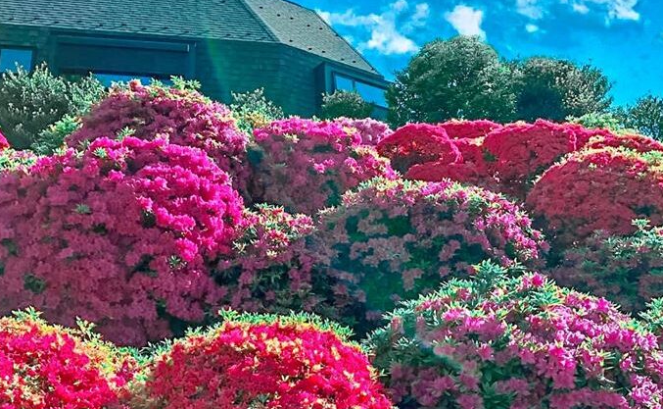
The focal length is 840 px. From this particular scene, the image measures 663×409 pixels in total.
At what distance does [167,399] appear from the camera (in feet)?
12.8

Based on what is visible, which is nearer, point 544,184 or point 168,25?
point 544,184

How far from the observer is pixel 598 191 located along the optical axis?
7.77 meters

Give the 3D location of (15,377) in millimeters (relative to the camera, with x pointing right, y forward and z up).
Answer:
(-1612, 4294, -878)

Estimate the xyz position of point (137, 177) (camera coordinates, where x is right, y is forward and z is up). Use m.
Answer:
(-1.54, 6.68, 0.22)

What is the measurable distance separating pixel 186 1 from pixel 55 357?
28.8 meters

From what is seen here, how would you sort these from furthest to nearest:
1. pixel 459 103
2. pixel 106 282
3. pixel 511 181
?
pixel 459 103, pixel 511 181, pixel 106 282

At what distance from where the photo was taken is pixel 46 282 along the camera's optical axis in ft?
20.0

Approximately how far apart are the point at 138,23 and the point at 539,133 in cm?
2154

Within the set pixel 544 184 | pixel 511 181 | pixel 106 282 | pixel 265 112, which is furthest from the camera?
pixel 265 112

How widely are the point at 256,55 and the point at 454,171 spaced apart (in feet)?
67.3

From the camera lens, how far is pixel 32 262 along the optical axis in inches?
244

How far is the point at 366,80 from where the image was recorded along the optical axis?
3237 centimetres

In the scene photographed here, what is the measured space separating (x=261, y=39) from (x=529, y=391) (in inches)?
1052

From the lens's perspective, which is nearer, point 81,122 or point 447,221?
point 447,221

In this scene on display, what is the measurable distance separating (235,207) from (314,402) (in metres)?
3.48

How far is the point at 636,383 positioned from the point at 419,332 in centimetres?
111

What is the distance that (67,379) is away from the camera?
4414mm

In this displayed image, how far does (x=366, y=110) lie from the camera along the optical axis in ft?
89.5

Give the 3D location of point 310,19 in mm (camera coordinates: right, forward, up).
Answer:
(-882, 35985, 7939)

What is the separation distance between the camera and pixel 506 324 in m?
4.39

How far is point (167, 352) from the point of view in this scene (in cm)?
427

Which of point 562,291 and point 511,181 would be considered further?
point 511,181
